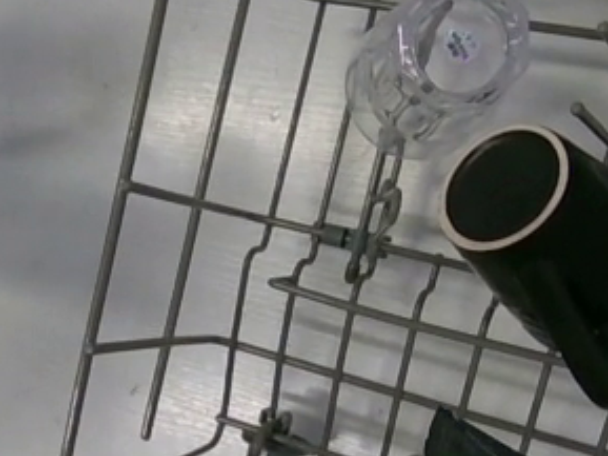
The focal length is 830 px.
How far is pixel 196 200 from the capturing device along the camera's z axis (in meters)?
0.441

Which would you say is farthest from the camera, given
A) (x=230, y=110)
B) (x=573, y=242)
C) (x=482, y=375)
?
(x=230, y=110)

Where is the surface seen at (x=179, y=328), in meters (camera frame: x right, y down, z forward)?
(-0.071, 0.058, 0.467)

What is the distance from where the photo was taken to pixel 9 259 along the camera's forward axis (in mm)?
507

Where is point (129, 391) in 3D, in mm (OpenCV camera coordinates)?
(-103, 96, 474)

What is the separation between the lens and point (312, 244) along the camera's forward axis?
0.440 meters

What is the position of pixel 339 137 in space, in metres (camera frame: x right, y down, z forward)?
(0.017, -0.046, 0.441)

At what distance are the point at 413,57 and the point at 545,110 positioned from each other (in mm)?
128

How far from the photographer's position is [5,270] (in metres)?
0.507

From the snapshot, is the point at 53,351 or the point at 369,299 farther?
the point at 53,351

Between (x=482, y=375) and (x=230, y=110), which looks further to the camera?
(x=230, y=110)

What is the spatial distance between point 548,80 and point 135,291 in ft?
0.804

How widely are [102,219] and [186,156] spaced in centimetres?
6.5

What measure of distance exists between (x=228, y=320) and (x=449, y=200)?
0.185 metres

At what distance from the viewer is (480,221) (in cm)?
29.8

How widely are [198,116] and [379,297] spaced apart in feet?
0.472

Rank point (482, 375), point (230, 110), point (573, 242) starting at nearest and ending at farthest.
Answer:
1. point (573, 242)
2. point (482, 375)
3. point (230, 110)

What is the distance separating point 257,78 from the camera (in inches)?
18.17

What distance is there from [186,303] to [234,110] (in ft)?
0.363

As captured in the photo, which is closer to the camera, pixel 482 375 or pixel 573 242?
pixel 573 242

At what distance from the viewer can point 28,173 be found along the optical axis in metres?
0.506

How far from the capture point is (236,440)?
1.480ft

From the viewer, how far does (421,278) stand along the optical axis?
425 millimetres
